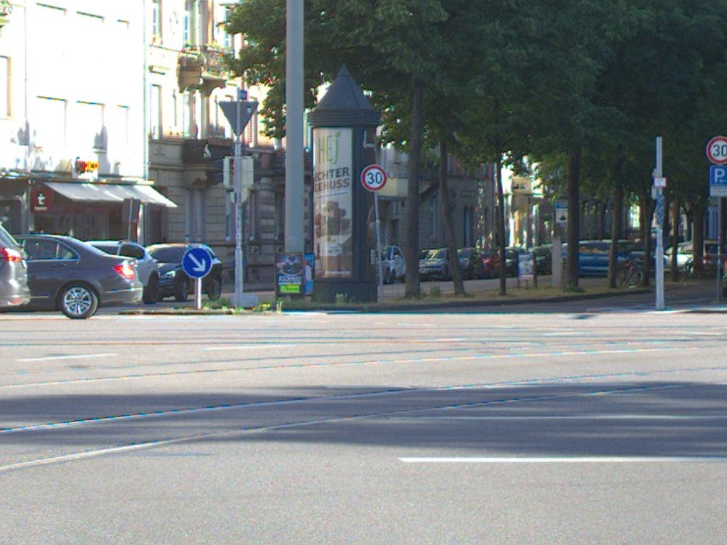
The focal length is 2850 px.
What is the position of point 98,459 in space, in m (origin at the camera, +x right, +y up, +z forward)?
(-1.56, -1.10, 16.77)

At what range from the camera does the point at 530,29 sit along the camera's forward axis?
225 ft

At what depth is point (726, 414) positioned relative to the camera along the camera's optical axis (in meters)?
20.8

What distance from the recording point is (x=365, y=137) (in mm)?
65044

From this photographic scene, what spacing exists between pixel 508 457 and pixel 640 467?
2.91 ft

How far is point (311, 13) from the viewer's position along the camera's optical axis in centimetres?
6810

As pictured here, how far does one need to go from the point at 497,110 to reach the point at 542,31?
33.0 ft

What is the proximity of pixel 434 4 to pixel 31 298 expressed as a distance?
2389 cm

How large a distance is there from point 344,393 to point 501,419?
3.22 metres

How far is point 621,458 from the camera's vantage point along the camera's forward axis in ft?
56.9

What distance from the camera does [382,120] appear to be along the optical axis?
64945mm

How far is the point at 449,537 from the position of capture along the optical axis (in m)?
13.2

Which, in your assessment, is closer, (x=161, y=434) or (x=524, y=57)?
(x=161, y=434)

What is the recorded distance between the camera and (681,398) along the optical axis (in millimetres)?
22550

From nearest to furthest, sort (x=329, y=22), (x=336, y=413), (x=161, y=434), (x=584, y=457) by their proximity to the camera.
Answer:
1. (x=584, y=457)
2. (x=161, y=434)
3. (x=336, y=413)
4. (x=329, y=22)

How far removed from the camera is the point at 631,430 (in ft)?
63.4

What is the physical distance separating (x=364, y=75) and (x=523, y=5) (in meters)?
7.37

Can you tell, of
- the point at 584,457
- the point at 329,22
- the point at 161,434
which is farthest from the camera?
the point at 329,22

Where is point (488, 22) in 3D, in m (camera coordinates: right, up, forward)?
(3.06, 6.05, 69.41)

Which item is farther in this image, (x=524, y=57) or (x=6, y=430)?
(x=524, y=57)

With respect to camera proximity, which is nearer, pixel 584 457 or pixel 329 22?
pixel 584 457

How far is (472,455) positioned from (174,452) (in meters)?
1.83

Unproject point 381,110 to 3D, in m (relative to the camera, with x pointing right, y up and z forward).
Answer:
(0.42, 3.66, 65.01)
